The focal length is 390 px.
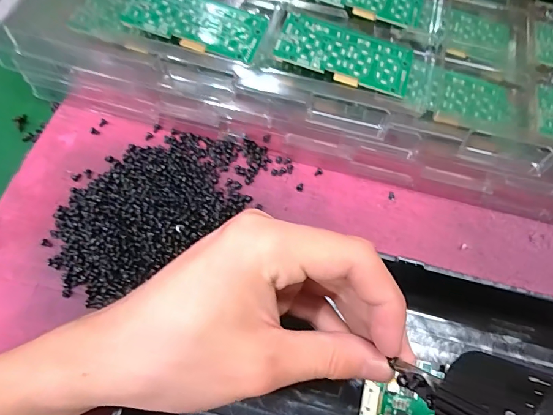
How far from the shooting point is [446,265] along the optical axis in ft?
0.841

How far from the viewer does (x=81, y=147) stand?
0.296 meters

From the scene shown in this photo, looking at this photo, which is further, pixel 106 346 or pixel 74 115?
pixel 74 115

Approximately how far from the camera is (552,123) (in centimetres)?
25.4

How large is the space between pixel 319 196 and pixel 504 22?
0.708ft

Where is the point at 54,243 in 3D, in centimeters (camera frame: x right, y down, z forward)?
(-14.5, 2.4, 26.6)

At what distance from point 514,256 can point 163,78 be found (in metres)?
0.268

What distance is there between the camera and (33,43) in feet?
0.922

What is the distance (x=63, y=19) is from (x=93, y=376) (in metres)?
0.256

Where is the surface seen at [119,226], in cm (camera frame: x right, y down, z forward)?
(-10.0, 1.2, 25.8)

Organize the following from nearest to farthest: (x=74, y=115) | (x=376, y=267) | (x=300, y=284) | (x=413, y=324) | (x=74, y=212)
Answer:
(x=376, y=267) → (x=300, y=284) → (x=413, y=324) → (x=74, y=212) → (x=74, y=115)

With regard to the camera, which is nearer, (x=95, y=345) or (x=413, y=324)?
(x=95, y=345)

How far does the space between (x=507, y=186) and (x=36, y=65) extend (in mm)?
343

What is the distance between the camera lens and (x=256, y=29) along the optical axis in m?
0.282

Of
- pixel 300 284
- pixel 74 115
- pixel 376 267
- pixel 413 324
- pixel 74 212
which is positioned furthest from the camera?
pixel 74 115

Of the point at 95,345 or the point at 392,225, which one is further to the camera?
the point at 392,225

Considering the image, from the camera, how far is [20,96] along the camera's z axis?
328 mm

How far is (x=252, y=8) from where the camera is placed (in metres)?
0.288

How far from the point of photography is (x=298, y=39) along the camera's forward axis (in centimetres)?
26.8

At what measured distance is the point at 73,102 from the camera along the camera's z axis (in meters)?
0.308

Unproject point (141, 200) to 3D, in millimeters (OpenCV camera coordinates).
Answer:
(-89, -5, 265)

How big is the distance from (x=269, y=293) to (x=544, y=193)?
8.69 inches

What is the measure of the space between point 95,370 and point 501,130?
0.274m
